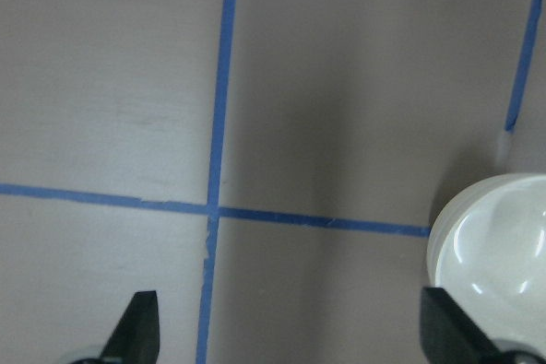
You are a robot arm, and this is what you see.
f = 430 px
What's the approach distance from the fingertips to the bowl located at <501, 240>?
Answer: approx. 217 millimeters
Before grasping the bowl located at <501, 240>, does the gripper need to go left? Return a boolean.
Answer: false
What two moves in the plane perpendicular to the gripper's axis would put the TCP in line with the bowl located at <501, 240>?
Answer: right by 206 millimeters and down by 52 millimeters
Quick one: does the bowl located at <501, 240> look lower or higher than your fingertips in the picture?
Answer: higher
